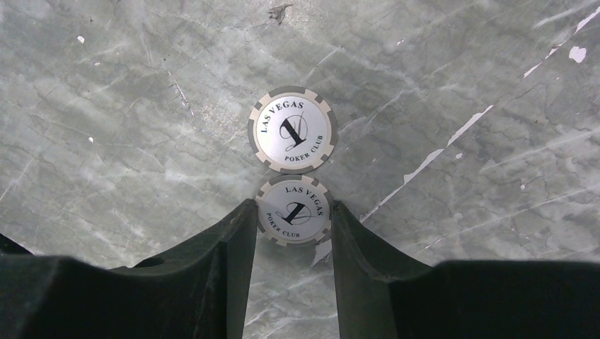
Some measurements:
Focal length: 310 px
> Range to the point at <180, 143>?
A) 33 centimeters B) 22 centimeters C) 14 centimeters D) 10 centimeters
C) 14 centimeters
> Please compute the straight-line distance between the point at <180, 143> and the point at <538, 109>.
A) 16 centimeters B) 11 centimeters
A) 16 centimeters
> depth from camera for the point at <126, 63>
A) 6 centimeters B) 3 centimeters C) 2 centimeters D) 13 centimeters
D) 13 centimeters
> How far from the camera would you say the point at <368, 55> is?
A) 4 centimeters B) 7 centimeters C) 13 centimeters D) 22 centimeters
C) 13 centimeters
